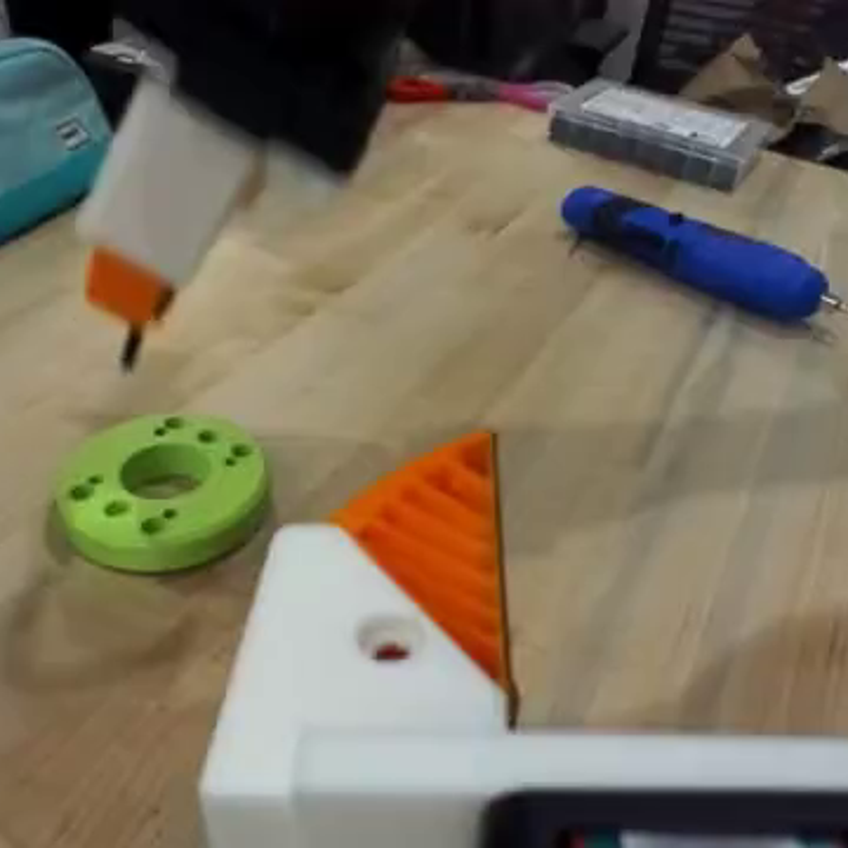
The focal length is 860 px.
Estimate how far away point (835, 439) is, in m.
0.499
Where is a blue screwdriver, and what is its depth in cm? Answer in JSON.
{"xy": [731, 267], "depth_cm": 59.1}
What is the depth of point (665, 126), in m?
0.800
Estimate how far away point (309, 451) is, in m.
0.434
